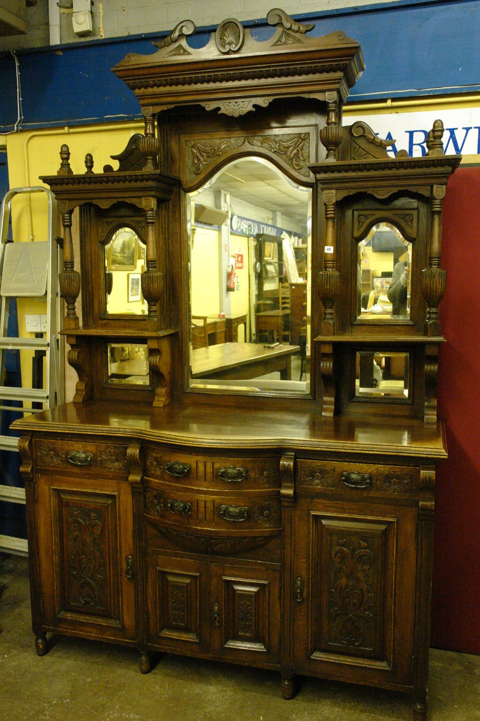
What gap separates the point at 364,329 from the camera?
2.66 m

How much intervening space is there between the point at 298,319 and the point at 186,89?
1117 mm

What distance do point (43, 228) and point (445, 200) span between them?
2.17 m

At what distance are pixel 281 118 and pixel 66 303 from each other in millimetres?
1302

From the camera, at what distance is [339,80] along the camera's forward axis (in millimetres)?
2484

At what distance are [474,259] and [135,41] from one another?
6.70 ft

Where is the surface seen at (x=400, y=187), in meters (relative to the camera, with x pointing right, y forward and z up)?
(0.64, 2.44, 0.69)

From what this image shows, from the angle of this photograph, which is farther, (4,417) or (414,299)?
(4,417)

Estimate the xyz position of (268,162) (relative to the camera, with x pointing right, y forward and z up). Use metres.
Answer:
(0.13, 2.76, 0.89)

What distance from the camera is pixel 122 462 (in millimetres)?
2576

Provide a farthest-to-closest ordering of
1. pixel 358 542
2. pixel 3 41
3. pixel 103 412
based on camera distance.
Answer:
pixel 3 41 > pixel 103 412 > pixel 358 542

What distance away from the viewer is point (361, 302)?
8.74 ft

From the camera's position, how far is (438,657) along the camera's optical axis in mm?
2820

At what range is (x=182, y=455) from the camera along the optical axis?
7.99ft

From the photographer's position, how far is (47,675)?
267 centimetres

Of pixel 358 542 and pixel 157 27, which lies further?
pixel 157 27

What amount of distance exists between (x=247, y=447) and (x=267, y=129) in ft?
4.69

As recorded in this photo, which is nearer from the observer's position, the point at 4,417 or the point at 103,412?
the point at 103,412

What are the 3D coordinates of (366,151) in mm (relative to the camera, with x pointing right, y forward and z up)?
(539, 2611, 894)

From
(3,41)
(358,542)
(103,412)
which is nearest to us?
(358,542)

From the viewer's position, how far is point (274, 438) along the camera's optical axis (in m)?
2.33

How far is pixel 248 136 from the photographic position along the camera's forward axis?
2.76m

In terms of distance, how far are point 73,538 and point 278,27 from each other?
233 cm
